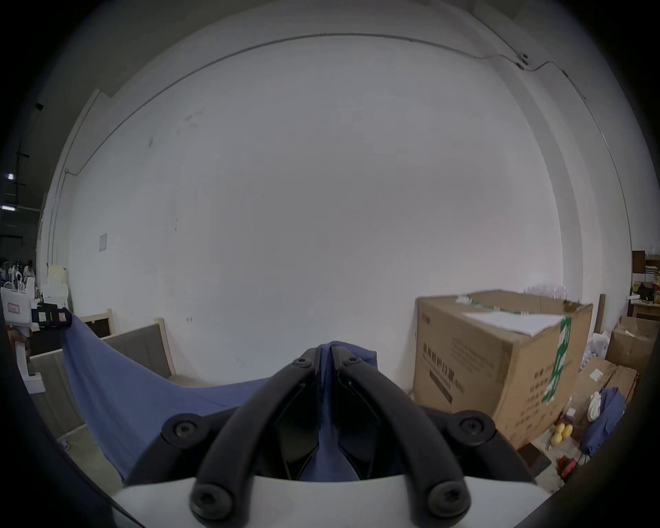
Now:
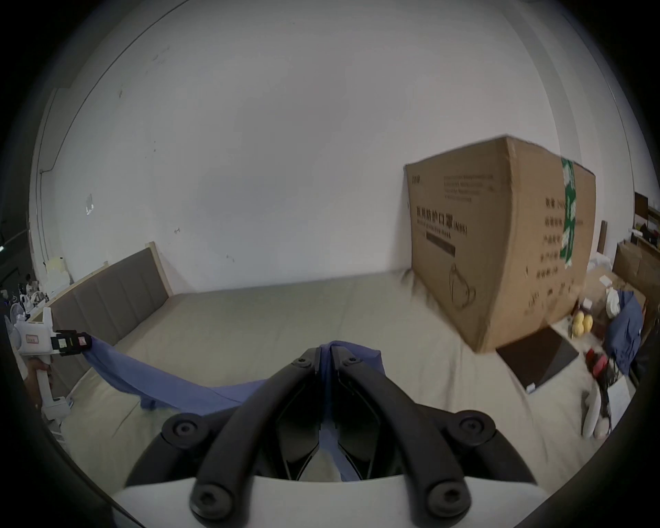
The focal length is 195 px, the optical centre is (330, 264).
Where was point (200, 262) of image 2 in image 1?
[209, 356]
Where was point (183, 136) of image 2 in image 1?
[205, 229]
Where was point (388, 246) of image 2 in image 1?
[393, 371]
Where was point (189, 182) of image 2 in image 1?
[207, 279]
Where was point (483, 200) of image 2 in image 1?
[481, 378]
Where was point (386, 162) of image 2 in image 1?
[399, 296]
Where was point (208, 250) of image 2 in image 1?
[219, 348]
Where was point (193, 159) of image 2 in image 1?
[213, 258]
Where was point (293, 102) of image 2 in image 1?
[317, 225]
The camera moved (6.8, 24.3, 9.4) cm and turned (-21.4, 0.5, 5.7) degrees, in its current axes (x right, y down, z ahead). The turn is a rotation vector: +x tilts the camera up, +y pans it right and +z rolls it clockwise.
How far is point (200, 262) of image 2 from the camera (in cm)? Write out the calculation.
Same point in image 1: (209, 356)
Lens distortion: too large to triangulate
Estimated depth ≈ 96.9 cm
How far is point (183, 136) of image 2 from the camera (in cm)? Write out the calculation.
Same point in image 1: (205, 229)
Lens distortion: too large to triangulate
Estimated depth ≈ 70.9 cm
